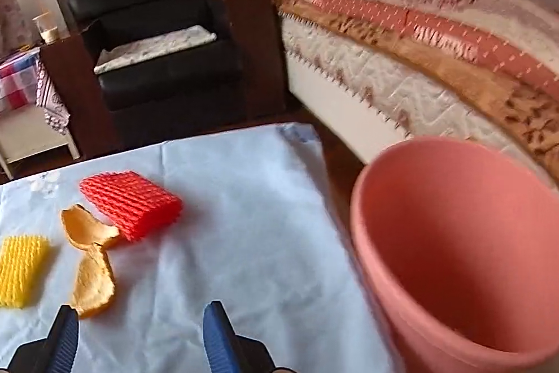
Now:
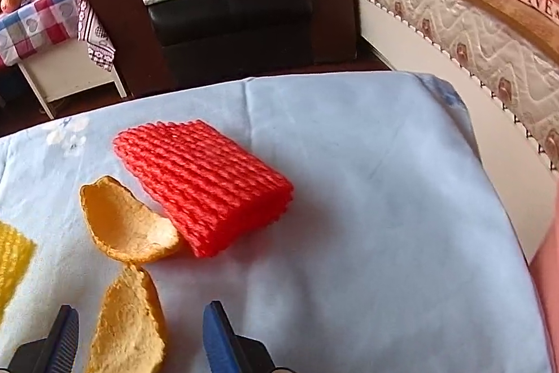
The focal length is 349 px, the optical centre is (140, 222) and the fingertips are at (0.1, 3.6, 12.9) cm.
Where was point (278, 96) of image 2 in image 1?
[182, 151]
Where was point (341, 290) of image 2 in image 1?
[212, 252]
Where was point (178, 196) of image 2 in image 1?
[117, 209]
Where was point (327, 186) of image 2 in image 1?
[208, 202]
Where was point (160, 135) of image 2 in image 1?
[107, 180]
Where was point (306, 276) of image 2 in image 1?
[191, 248]
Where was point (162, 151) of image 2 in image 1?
[108, 188]
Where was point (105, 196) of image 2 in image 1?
[76, 216]
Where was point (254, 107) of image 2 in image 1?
[167, 160]
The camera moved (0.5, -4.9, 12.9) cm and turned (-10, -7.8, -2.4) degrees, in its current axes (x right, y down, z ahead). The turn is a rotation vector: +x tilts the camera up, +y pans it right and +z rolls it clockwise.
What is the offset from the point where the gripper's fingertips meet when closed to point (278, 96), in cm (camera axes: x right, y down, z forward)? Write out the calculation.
Same point in image 1: (182, 151)
Lens distortion: too large to triangulate
Estimated depth ~ 21.5 cm
Right of the camera ~ 9.5 cm
Down from the camera ~ -8.7 cm
From the fingertips = (right, down, depth) - fingertips = (9.5, -8.7, 21.5) - (0.1, 3.6, 12.9) = (9.4, -12.3, 8.6) cm
Between the fingers? no
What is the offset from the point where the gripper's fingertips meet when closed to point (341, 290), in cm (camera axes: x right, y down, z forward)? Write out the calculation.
Same point in image 1: (212, 252)
Lens distortion: too large to triangulate
Estimated depth ~ 13.1 cm
Right of the camera ~ 8.7 cm
Down from the camera ~ 3.0 cm
From the fingertips = (right, down, depth) - fingertips = (8.7, 3.0, 13.1) - (0.1, 3.6, 12.9) = (8.6, -0.6, 0.2) cm
Between the fingers? no
